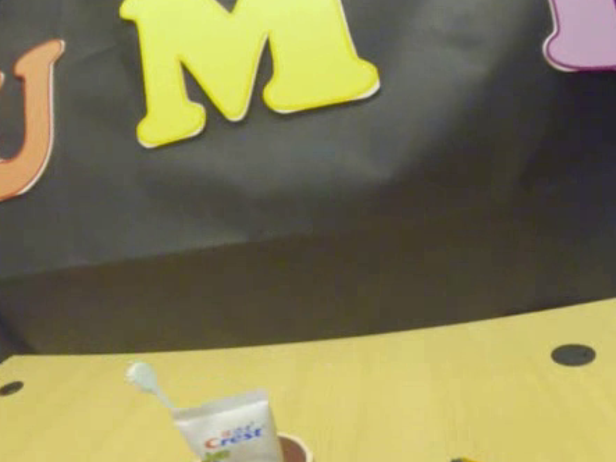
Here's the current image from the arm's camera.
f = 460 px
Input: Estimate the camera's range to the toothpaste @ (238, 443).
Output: 18.6 cm.
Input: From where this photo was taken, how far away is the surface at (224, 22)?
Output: 57.5 cm.
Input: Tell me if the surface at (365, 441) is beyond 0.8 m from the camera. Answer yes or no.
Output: No.
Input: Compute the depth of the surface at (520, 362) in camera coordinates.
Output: 44.5 cm.
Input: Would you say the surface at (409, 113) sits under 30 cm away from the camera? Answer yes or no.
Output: No.
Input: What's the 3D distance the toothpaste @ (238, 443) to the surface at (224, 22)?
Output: 60.5 cm.
